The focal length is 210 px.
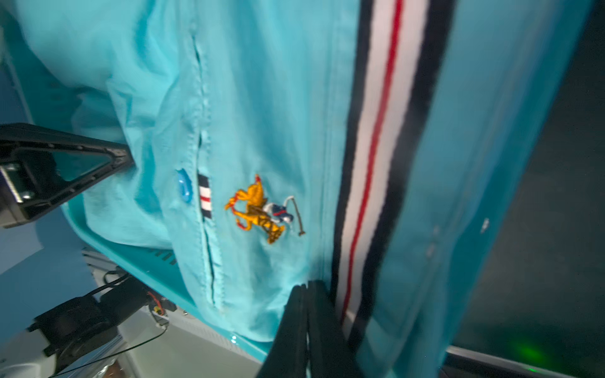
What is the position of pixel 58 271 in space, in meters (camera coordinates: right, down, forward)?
(-0.636, 0.217, 0.554)

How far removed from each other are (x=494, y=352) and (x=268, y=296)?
19.6cm

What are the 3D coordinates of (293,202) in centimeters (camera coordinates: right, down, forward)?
(-0.4, 0.9, 10.3)

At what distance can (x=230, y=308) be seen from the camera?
126 mm

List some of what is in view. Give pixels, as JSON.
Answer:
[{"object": "striped band", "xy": [377, 164]}]

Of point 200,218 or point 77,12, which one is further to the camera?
point 77,12

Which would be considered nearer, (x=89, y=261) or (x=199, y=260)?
(x=199, y=260)

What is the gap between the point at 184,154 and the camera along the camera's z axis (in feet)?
0.365

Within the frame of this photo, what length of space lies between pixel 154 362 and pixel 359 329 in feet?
2.364

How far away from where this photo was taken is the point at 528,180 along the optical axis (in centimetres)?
13.6

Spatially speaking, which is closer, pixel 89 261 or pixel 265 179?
pixel 265 179

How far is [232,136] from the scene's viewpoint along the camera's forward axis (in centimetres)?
9.2

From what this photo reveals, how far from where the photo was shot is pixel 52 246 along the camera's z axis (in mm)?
544

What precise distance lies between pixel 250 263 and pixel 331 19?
105mm

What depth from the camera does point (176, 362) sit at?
1.577 feet

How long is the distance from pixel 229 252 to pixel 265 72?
0.086 meters

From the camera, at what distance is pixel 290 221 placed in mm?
104

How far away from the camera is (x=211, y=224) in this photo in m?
0.115
